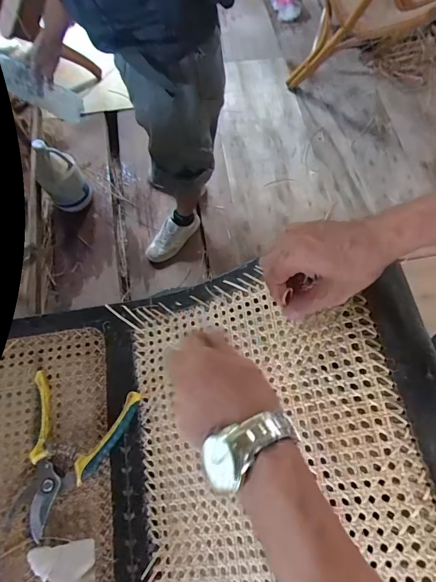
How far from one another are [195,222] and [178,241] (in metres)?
0.11

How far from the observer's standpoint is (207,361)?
293 millimetres

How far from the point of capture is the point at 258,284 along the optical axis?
45.9 cm

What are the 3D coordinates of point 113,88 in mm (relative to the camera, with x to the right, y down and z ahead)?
(-506, -974, 1733)

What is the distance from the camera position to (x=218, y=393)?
0.913 ft

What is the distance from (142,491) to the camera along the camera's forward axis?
17.18 inches

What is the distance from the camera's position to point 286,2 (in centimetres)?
186.5

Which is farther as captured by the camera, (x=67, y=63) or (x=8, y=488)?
(x=67, y=63)

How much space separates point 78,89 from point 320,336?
194.3 centimetres

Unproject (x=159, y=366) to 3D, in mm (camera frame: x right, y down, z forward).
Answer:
(-79, 103, 488)

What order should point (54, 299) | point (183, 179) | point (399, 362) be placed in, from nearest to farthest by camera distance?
point (399, 362), point (183, 179), point (54, 299)

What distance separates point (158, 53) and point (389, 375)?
2.361 feet

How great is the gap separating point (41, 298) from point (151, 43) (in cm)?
95.4

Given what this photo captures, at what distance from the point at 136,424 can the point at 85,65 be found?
6.139ft

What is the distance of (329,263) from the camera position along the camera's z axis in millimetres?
345

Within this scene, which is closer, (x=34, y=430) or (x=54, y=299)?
(x=34, y=430)

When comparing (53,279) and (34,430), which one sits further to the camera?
(53,279)

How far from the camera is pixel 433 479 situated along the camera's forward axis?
0.33 meters

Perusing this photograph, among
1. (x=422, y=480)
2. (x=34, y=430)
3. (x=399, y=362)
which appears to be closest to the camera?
(x=422, y=480)

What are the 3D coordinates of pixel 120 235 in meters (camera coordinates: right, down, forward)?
(-0.391, -0.223, 1.436)

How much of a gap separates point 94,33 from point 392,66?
4.775 ft

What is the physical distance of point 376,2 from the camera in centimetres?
120.5

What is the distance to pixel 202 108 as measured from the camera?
87.3 cm
